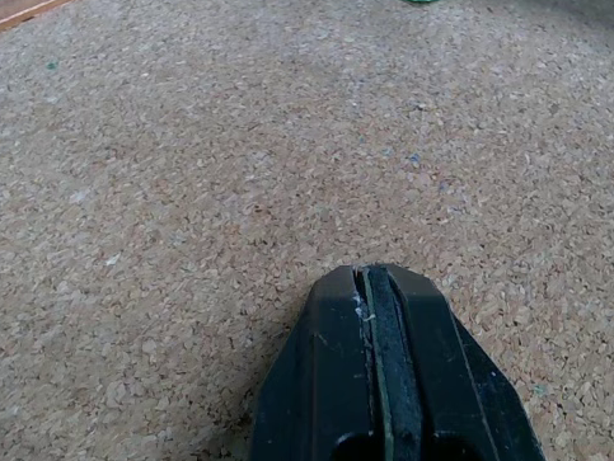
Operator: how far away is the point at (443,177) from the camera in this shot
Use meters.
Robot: 0.128 m
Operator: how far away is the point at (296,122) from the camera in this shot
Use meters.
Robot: 0.143 m
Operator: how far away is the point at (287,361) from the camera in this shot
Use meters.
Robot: 0.078 m
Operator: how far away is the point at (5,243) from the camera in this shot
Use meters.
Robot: 0.119 m
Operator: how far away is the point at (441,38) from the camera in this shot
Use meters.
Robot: 0.171 m
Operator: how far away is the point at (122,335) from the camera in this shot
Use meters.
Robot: 0.102 m
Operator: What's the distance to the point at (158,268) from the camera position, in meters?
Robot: 0.112 m
